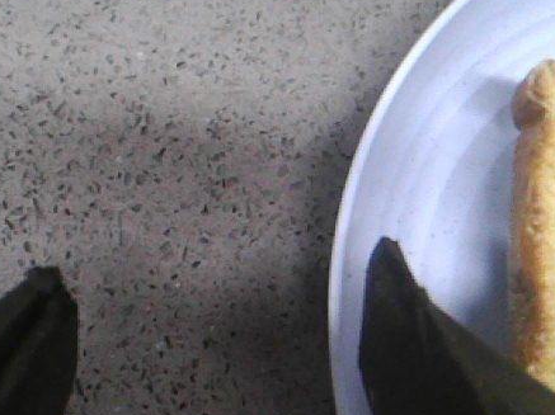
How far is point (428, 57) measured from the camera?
15.4 cm

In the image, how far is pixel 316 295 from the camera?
170 millimetres

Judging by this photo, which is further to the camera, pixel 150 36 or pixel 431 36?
pixel 150 36

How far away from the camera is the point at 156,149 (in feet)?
0.553

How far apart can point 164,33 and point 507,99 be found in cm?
9.9

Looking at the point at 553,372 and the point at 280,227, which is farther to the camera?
the point at 280,227

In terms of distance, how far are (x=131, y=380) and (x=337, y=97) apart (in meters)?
0.095

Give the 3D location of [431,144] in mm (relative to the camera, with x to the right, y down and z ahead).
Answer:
(41, -17, 172)

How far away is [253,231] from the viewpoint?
0.169m

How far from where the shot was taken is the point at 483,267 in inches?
7.00

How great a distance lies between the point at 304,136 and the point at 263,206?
0.076 feet

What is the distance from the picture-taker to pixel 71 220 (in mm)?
162

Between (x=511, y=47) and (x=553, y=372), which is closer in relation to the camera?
(x=553, y=372)

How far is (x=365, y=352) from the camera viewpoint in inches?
4.65

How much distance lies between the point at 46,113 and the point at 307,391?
0.101 m

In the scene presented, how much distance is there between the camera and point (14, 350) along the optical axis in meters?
0.085

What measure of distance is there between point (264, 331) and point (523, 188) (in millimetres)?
73

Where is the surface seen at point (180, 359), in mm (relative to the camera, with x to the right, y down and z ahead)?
(-25, 39, 161)

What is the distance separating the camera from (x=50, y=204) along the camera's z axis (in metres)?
0.161

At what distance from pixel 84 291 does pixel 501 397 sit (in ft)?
0.364

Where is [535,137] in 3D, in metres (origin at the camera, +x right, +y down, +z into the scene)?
(0.062, -0.017, 0.157)
